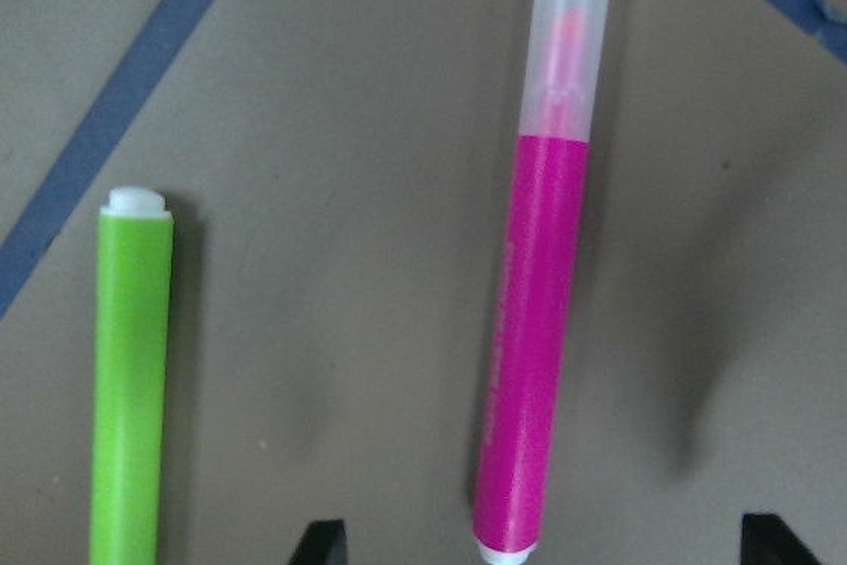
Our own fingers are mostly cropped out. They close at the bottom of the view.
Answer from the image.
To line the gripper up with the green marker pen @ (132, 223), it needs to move 9.0 centimeters left.
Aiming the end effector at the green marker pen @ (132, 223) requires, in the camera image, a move up.
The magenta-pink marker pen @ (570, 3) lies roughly 11.6 centimeters from the fingertips.
